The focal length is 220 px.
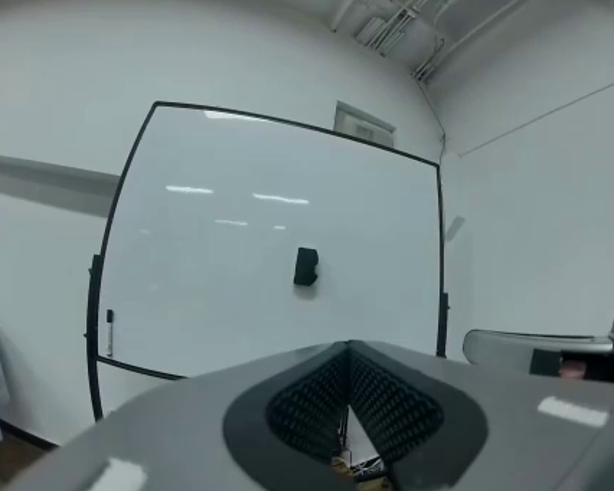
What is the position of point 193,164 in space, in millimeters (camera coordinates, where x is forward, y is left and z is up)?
(657, 368, 252)

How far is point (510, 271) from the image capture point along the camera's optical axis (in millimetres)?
934

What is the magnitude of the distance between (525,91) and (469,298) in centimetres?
155.5

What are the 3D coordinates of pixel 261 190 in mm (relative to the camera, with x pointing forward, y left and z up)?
(683, 146, 171)

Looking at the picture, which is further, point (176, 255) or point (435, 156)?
point (435, 156)

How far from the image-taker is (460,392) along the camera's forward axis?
0.169ft

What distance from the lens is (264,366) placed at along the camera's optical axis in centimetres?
8.5

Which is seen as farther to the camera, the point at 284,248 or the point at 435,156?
the point at 435,156

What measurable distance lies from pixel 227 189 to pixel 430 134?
1.68 m

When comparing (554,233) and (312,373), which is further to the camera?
(554,233)

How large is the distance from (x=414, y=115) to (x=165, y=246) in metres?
1.88

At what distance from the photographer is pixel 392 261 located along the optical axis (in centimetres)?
72.3

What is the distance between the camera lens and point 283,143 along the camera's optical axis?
0.72 meters

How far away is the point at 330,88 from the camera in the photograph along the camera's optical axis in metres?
1.21

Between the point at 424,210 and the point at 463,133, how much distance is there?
3.908 ft

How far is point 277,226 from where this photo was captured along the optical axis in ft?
2.21

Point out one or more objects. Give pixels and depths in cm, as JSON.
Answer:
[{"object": "eraser", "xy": [306, 268], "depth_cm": 63.8}, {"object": "whiteboard", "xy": [225, 248], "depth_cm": 63.9}]

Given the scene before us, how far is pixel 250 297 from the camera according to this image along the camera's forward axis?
2.063 ft
